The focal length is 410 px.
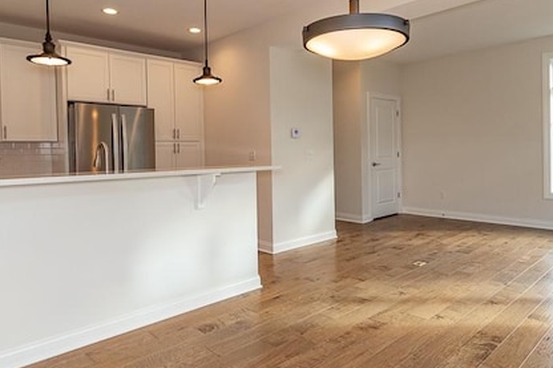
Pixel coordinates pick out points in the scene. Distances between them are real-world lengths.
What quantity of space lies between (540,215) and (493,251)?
1769 mm

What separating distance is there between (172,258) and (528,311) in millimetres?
2646

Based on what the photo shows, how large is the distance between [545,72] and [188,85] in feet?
16.3

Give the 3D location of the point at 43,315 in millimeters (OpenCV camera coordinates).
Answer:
(-1378, 772, 2603)

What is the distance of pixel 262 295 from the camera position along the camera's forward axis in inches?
138

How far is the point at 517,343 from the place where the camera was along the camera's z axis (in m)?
2.53

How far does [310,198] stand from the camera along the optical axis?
528 cm

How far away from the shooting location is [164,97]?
5261 millimetres

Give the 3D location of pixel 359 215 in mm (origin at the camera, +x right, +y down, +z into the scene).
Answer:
(1358, 505, 6621)

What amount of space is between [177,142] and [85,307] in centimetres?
298

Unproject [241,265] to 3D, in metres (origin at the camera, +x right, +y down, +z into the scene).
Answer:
(-0.29, 0.68, 3.59)

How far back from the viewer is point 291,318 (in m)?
3.02

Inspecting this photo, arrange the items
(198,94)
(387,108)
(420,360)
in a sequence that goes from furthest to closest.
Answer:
(387,108) > (198,94) > (420,360)

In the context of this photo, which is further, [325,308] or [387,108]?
[387,108]

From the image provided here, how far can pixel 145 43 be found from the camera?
5674mm

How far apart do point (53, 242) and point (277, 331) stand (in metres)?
1.51

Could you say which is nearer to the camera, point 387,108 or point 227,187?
point 227,187

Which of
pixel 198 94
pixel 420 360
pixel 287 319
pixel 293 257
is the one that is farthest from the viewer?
pixel 198 94

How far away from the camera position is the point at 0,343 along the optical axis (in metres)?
2.46

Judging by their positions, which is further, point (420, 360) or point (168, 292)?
point (168, 292)

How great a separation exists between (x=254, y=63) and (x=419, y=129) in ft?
11.6

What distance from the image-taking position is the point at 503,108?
5.92 metres

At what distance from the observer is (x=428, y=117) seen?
685cm
